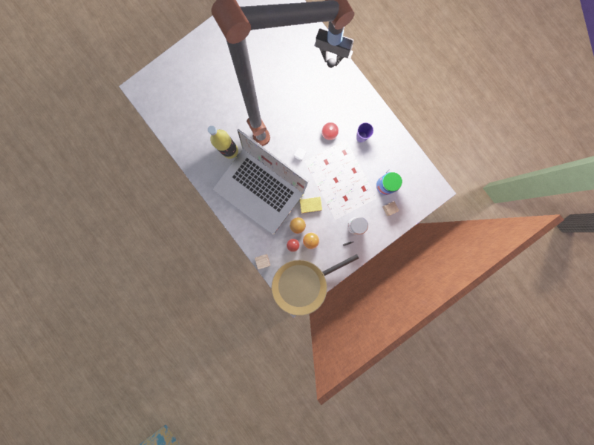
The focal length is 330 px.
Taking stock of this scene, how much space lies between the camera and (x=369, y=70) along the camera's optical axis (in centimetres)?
237.6

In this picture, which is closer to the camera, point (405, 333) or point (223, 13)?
point (223, 13)

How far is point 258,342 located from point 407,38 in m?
2.456

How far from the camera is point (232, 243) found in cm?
235.7

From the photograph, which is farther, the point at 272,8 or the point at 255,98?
the point at 255,98

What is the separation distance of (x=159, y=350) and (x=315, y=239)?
166.7 cm

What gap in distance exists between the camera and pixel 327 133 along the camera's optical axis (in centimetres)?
139.9

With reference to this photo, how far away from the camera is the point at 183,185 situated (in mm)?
2373

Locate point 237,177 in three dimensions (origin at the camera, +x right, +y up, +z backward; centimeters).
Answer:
(-26.6, 20.0, -145.1)

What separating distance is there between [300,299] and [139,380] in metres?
1.661

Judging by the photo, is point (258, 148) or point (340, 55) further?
point (258, 148)

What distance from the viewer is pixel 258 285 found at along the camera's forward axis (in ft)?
7.700

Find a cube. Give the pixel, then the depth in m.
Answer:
[390,208], 1.404 m

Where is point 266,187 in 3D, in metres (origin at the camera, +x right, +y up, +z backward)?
(-0.137, 0.157, -1.449)

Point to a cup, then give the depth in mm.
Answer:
(364, 132), 1450 mm

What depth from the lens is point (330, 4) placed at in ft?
2.618

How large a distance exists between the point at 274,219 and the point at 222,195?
0.256 meters

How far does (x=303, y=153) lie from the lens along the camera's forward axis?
1422mm

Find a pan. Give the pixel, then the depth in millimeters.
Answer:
[302,285], 1443 millimeters

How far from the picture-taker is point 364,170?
1457mm

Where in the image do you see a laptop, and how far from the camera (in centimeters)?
[261,185], 144.8 centimeters
